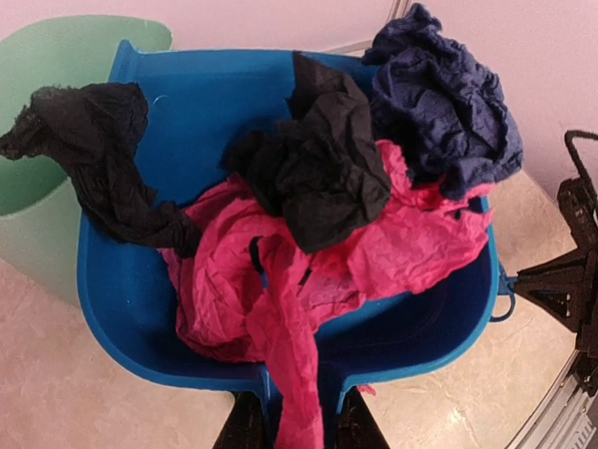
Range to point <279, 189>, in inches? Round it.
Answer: Around 3 in.
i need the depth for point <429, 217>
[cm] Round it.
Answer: The depth is 8 cm.
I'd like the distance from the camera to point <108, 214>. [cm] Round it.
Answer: About 8 cm.
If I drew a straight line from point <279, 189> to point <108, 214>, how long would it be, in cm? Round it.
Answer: My estimate is 4 cm.
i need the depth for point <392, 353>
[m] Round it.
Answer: It's 0.09 m away.
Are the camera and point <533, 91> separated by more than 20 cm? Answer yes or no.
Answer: Yes
